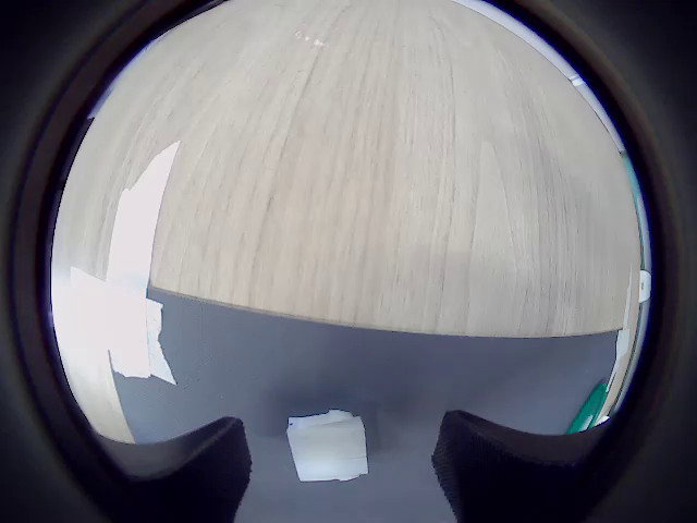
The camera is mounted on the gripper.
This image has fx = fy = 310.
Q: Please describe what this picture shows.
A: The picture is a wide-angle view from a gripper camera, showing a pale wood-grain surface beside a dark grey area, with whitish strips at the left, a small whitish square patch near the bottom, and a green object at the right edge.
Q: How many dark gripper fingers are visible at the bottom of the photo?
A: Two dark gripper fingers are visible.
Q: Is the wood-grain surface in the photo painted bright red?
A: No, the wood-grain surface is a pale beige colour.
Q: closer one? the point at pixel (327, 447) / the surface at (490, 136)
Answer in a sentence.
A: Checking the point at pixel (327, 447) against the surface at (490, 136), the one with less depth is the point at pixel (327, 447).
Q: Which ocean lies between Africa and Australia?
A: The Indian Ocean lies between Africa and Australia.
